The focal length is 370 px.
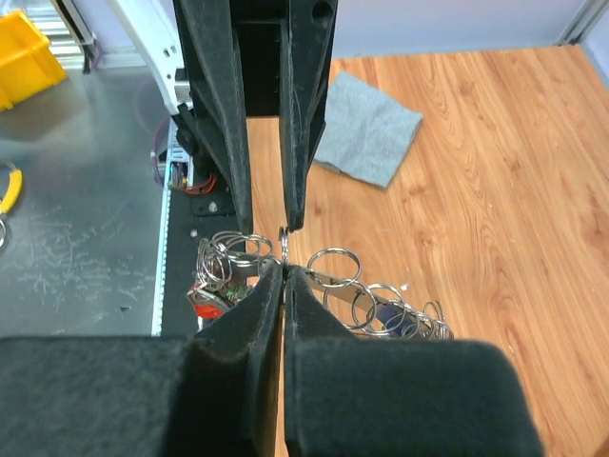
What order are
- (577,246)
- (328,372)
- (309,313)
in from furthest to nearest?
(577,246), (309,313), (328,372)

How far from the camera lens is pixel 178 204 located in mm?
589

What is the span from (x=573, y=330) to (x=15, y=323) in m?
0.772

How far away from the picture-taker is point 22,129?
65.6cm

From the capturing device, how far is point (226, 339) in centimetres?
7.7

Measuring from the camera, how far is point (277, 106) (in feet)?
0.633

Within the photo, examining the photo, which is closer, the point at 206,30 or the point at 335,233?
the point at 206,30

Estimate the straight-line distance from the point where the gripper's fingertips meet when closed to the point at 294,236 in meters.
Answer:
0.420

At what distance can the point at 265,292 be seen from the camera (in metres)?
0.111

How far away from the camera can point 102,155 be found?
2.078 ft

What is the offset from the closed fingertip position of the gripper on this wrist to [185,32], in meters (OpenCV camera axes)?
(-0.046, -0.106, 0.015)

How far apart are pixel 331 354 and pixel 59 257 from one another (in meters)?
0.633

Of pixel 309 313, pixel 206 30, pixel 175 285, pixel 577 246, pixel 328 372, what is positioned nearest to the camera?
pixel 328 372

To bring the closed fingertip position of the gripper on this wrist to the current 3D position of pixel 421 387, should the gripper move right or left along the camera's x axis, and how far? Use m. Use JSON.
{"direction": "right", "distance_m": 0.016}

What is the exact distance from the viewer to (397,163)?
2.028 ft

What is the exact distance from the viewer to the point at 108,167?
622 mm

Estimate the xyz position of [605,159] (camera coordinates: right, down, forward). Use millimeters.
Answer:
(533, -117, 642)

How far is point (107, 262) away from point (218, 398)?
57.4 centimetres

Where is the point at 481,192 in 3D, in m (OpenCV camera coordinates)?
(0.296, -0.055, 0.609)

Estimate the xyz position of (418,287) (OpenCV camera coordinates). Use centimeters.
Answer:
(16.9, 8.8, 53.5)

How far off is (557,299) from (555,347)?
0.070m

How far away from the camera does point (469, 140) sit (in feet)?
2.156

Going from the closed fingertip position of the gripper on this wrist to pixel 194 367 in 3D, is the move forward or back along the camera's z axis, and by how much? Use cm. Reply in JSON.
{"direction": "back", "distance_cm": 11.3}

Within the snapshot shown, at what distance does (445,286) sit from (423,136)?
276mm

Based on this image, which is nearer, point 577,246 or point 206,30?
point 206,30

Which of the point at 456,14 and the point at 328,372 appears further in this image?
the point at 456,14

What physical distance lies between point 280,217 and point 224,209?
88mm
